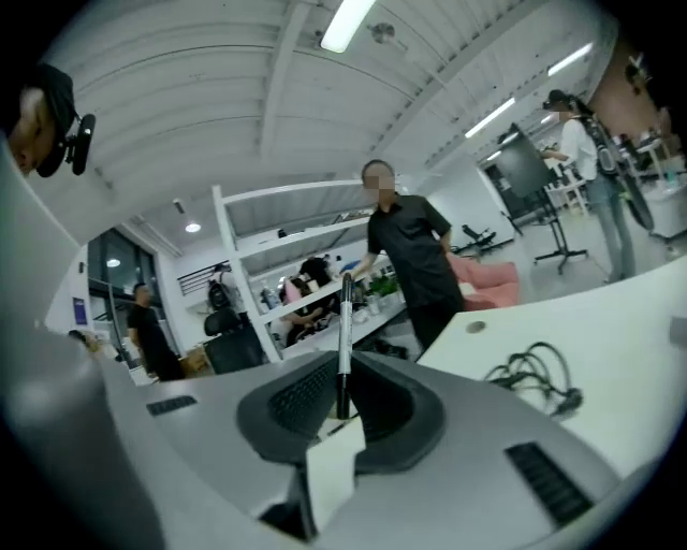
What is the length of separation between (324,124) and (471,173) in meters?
4.243

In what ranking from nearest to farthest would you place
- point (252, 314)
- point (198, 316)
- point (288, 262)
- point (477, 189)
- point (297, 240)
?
point (252, 314)
point (297, 240)
point (288, 262)
point (477, 189)
point (198, 316)

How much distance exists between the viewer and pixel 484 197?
3346mm

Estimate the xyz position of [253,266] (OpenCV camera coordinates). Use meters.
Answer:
(-0.749, -0.043, 1.222)

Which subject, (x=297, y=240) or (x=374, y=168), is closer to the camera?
(x=374, y=168)

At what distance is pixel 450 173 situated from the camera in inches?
149.45

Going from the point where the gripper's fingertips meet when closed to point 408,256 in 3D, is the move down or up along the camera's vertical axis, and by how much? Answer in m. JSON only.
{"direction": "up", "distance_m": 0.144}

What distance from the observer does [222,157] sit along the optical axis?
1354 millimetres

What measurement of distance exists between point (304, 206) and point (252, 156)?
104.1 cm

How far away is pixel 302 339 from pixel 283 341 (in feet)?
1.328

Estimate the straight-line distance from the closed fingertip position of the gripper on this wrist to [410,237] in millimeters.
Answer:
888

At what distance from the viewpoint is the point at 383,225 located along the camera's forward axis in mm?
969

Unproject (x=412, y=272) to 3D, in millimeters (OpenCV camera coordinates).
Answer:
(385, 1, 879)

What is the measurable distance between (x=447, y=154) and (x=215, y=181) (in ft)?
14.827

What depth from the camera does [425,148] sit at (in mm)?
2791

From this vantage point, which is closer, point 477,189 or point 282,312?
point 282,312

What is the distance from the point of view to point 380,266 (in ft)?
4.412

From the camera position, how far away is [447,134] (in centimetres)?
243.2

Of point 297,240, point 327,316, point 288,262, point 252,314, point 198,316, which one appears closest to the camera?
point 252,314

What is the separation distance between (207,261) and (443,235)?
7.630 meters

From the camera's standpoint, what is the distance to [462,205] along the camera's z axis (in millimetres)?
3910

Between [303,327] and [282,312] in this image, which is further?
[303,327]

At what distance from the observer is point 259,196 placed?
102.5 centimetres

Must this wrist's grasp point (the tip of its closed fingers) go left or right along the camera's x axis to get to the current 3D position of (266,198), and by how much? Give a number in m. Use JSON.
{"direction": "left", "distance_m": 0.599}

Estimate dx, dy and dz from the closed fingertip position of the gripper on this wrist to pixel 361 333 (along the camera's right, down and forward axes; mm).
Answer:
(121, 384, 997)

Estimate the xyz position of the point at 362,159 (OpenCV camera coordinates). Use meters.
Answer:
(0.300, -1.974, 2.487)

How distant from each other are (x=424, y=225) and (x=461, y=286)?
0.721 metres
